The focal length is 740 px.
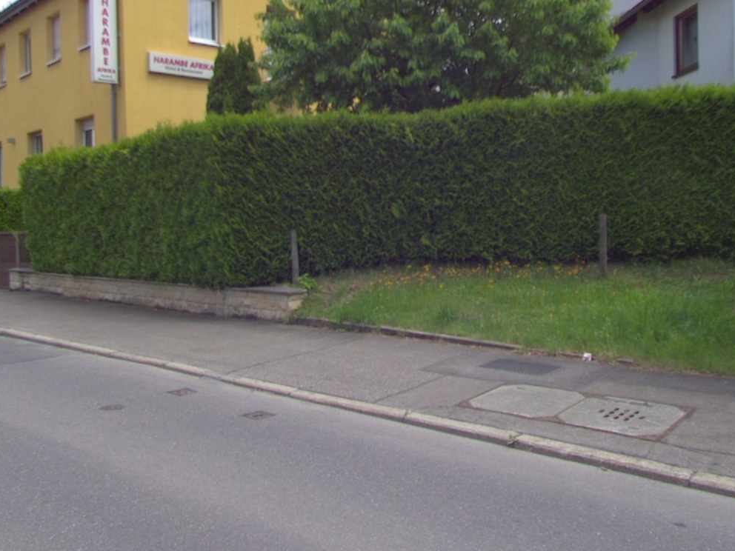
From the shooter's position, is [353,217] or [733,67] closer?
[353,217]

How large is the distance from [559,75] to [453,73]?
1.70 m

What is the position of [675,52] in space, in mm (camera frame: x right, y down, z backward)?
(7255, -5118, -17205)

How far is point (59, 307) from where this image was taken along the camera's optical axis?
13988 millimetres

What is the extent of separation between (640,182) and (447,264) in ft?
9.72

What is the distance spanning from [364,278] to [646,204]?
13.7 feet

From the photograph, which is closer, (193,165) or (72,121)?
(193,165)

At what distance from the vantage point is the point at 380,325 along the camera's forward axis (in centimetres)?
927

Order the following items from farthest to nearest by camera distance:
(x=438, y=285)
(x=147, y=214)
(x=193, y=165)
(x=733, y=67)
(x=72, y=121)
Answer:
(x=72, y=121) > (x=733, y=67) > (x=147, y=214) > (x=193, y=165) > (x=438, y=285)

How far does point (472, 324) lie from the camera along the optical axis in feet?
29.1

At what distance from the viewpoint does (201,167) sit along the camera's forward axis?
11.1m

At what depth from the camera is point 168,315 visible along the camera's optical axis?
12.2 metres

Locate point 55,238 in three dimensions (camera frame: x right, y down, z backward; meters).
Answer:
(-6.49, -0.75, -15.23)

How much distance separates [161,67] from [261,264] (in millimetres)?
10240

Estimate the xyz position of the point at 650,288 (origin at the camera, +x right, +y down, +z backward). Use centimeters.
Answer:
(383, 16, -1011)

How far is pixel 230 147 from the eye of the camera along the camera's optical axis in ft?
35.1

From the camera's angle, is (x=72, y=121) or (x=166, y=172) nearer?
(x=166, y=172)

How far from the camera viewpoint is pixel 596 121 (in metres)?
10.4

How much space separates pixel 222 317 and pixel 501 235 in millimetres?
4374

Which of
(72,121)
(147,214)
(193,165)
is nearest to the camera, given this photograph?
(193,165)

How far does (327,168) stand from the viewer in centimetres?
1065

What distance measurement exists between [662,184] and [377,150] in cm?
409

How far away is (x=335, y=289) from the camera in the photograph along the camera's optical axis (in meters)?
10.7
